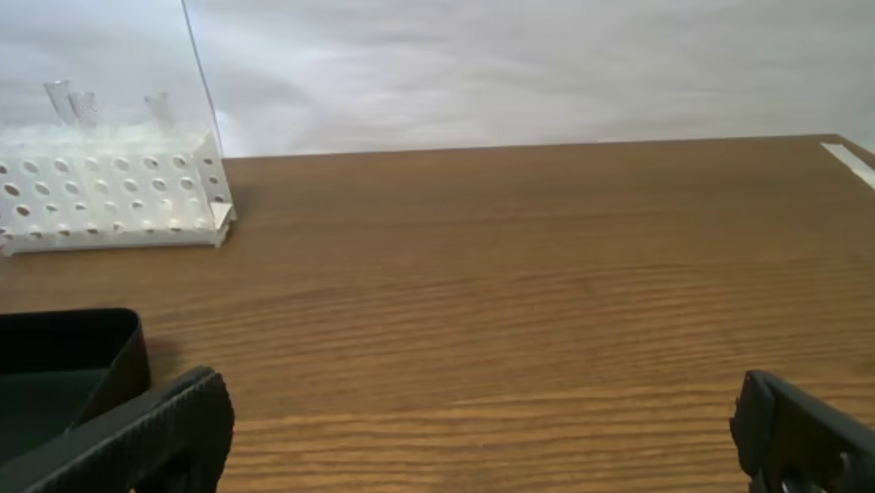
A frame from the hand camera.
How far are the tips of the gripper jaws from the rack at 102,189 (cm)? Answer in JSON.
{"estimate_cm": 44.0}
